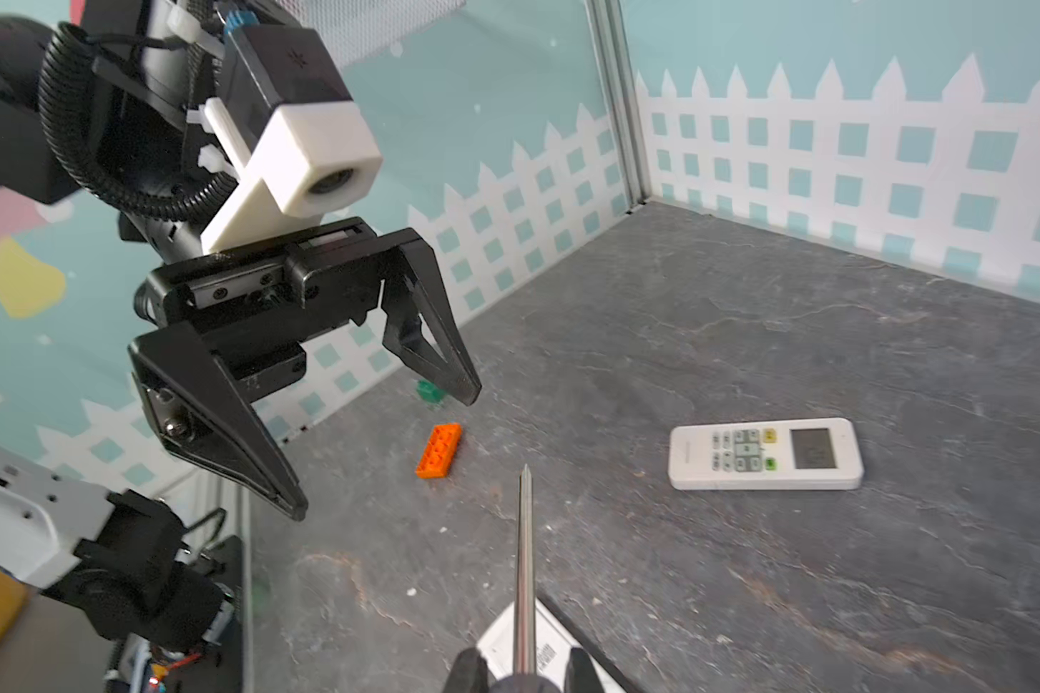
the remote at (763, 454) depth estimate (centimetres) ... 37
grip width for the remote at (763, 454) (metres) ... 0.06
